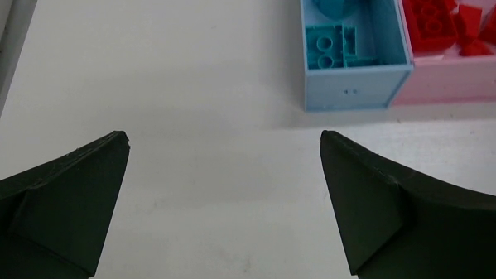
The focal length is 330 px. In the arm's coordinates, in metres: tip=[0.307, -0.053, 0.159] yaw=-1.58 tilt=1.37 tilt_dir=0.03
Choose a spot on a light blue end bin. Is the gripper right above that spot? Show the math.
Light blue end bin: at (365, 80)
Where the gripper would land: (258, 198)
Offset right in the picture ~ 0.091 m
Offset up in the picture ~ 0.072 m
Picture right, in the arm's axes = (cos(yaw), sin(yaw)) = (cos(-1.58), sin(-1.58)) = (-0.009, -1.000)
Picture up, in the arm's axes = (-sin(yaw), cos(yaw)) = (1.000, -0.009)
Move = offset right * picture right + offset up * picture up = 0.091 * (-0.009, -1.000) + 0.072 * (1.000, -0.009) = (0.071, -0.092) m
Target = tip + move = (0.307, -0.053) + (0.071, -0.092) = (0.378, -0.145) m
Distance to move = sqrt(0.071**2 + (-0.092)**2) = 0.116 m
Lined up (within 0.02 m)? 0.116 >= 0.02, so no
